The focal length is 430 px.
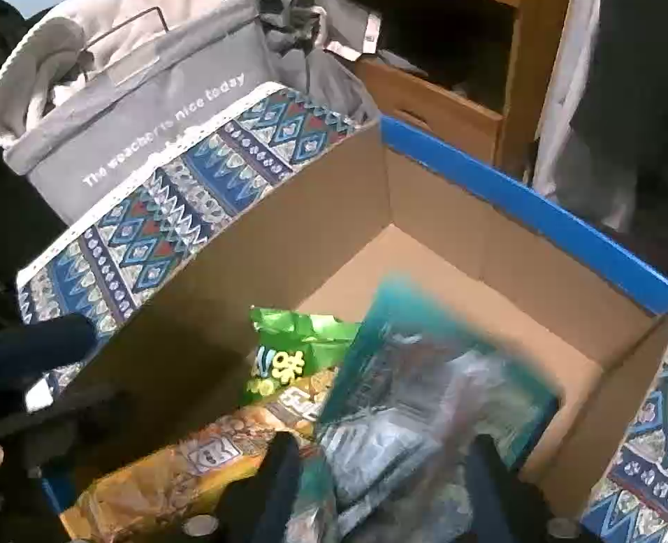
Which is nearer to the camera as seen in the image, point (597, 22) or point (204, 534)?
point (204, 534)

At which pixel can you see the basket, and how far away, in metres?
(135, 89), 0.421 metres

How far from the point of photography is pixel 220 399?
297 mm

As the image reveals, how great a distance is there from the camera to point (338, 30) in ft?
2.635

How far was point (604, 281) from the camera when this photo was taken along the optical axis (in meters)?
0.210

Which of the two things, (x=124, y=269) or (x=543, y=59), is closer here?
(x=124, y=269)

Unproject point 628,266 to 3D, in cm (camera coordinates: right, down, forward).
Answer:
(15.3, -0.8, 18.9)

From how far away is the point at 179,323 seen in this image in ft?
0.811

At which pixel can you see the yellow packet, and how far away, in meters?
(177, 480), 0.169 meters

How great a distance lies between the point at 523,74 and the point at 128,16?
1.833 feet

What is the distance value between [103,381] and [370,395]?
157 mm

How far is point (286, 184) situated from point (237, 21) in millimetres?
329

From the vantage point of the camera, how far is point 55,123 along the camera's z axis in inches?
15.06

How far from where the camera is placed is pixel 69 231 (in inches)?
17.27

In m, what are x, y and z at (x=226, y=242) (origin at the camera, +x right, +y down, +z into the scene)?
(-0.063, -0.018, 0.247)

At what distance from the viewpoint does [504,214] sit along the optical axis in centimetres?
24.7

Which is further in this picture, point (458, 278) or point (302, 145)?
point (302, 145)

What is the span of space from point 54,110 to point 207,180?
0.663 ft

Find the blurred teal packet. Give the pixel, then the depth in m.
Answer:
(400, 445), 0.158 m

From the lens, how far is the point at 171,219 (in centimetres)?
42.5
